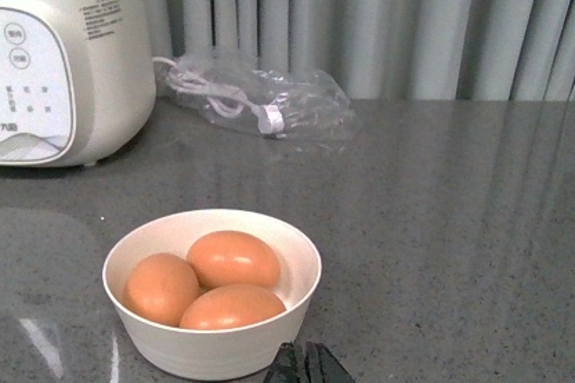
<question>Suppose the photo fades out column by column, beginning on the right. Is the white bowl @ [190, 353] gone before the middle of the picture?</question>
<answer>no</answer>
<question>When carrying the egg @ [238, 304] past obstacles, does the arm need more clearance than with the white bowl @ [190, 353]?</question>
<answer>no</answer>
